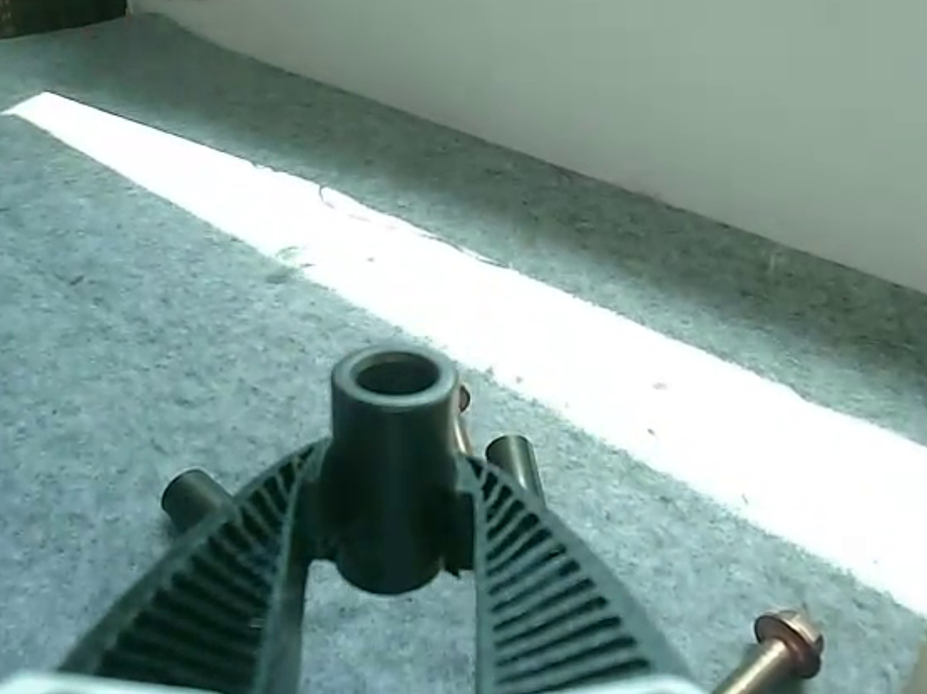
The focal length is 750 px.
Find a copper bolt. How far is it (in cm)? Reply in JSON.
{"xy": [788, 649], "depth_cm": 22.3}
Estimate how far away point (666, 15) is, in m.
0.432
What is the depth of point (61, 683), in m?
0.071
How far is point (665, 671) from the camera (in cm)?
7.9
